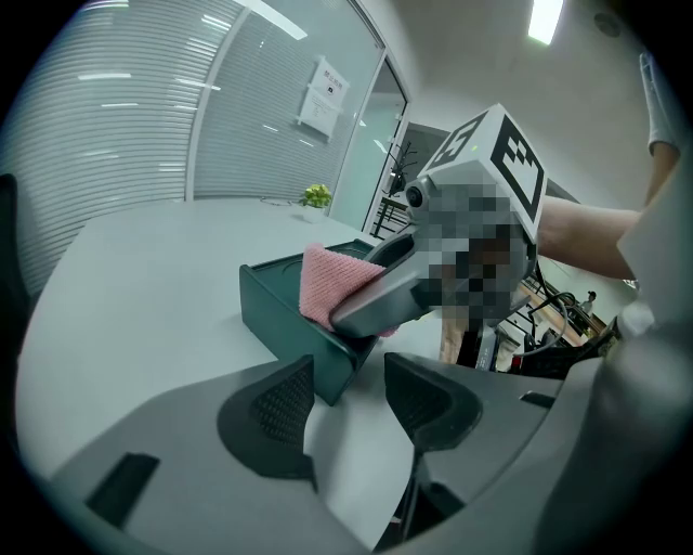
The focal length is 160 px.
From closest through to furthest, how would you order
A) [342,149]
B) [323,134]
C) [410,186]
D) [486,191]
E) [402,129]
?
[486,191] < [410,186] < [323,134] < [342,149] < [402,129]

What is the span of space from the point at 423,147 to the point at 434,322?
3.053 meters

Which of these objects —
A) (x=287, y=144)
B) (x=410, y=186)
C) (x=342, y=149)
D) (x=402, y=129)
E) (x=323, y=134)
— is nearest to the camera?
(x=410, y=186)

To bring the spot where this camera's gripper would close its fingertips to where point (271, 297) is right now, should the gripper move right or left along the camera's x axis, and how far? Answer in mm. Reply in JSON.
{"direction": "left", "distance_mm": 65}

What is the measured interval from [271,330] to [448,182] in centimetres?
18.4

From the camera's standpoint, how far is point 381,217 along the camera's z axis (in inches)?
83.69

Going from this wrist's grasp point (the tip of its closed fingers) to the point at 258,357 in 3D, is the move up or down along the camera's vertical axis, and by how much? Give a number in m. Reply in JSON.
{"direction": "down", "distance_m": 0.022}

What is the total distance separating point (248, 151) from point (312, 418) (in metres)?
0.986

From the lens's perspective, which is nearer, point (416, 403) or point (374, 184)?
point (416, 403)

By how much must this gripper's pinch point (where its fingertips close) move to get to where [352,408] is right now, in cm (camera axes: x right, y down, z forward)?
(-0.3, 6.0, 1.0)

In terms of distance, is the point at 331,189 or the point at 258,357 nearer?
the point at 258,357

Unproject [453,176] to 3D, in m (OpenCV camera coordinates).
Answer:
(0.075, -0.071, 0.093)

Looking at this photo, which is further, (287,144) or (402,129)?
(402,129)

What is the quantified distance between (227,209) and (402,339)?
672mm

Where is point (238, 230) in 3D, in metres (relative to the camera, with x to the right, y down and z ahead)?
(-0.278, -0.120, 0.369)

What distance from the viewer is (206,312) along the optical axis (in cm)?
15.2

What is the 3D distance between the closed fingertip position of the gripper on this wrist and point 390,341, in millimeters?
111

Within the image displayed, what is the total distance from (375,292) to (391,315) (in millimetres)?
20

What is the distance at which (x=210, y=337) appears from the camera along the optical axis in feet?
0.429

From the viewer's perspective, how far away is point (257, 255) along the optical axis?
0.294m

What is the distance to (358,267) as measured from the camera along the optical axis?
0.112 meters

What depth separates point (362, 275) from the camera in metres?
0.112

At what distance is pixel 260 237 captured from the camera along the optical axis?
14.46 inches

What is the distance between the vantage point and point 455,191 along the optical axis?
3.82 inches

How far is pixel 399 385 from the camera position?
2.37 inches

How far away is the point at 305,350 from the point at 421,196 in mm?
151

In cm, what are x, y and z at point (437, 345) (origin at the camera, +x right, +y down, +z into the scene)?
(14.0, 10.5, 22.2)
